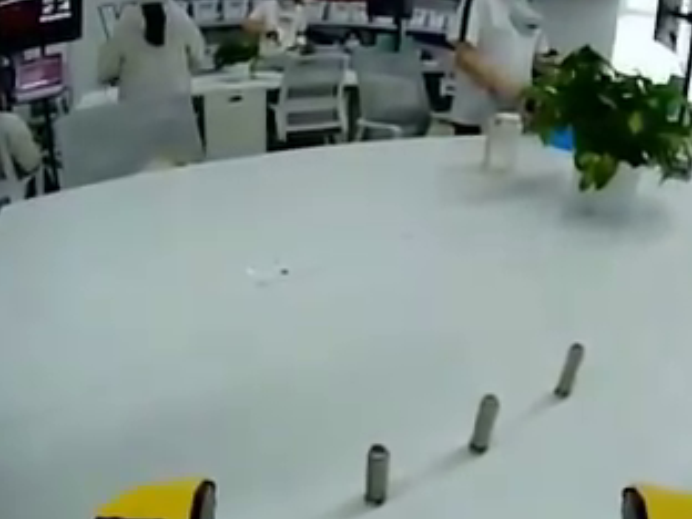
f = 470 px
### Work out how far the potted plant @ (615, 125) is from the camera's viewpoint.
Approximately 72.3 cm.

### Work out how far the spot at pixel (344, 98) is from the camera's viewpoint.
Approximately 323.4 cm.

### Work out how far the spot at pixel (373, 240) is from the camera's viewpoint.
Approximately 71.4 cm.

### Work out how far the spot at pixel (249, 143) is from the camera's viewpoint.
Approximately 300.7 cm.

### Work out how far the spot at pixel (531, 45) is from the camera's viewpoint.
Approximately 157.6 cm.

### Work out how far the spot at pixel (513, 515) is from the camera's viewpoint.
Approximately 28.9 cm.

